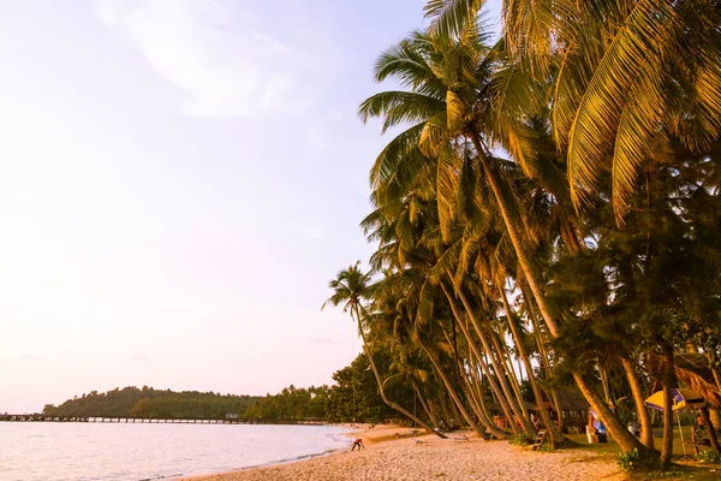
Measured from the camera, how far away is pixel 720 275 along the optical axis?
7145 millimetres

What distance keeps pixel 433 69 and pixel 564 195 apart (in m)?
4.87

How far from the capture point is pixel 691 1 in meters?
4.41

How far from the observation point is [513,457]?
14250 millimetres

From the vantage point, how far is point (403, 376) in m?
38.0

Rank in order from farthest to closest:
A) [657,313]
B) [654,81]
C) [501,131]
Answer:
[501,131]
[657,313]
[654,81]

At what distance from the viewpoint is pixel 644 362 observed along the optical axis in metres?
9.03

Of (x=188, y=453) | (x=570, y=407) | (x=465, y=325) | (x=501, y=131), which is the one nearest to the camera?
(x=501, y=131)

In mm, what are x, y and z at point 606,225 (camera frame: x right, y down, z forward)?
(4725, -289, 8969)

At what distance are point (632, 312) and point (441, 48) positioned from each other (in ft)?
24.1

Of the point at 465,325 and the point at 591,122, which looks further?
the point at 465,325

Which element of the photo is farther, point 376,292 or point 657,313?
point 376,292

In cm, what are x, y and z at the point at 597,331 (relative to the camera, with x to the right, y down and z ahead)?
(406, 155, 799)

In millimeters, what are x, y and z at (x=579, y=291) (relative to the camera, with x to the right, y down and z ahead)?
(3908, 910, 8312)

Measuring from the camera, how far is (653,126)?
481 centimetres

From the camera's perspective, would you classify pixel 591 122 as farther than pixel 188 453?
No

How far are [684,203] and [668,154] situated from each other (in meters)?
0.93

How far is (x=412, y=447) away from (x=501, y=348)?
38.9 ft

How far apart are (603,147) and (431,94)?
25.0 ft

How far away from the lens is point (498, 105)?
9602 mm

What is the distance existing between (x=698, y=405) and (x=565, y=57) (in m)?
9.72

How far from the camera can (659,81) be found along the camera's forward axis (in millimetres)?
4457

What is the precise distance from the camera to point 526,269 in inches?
398
